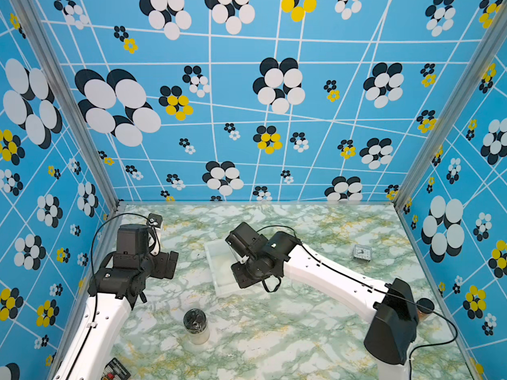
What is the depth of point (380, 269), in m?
1.02
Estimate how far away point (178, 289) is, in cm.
98.3
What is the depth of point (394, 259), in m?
1.05
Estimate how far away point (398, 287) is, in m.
0.50
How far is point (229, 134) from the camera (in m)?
1.03
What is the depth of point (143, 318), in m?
0.92
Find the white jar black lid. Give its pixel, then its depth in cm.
(195, 321), 79.7 cm
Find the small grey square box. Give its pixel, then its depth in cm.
(363, 253), 104.1 cm
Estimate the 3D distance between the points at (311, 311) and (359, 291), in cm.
45.8
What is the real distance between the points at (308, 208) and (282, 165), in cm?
21.0
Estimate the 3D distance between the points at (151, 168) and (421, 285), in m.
1.04
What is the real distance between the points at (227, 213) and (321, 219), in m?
0.37
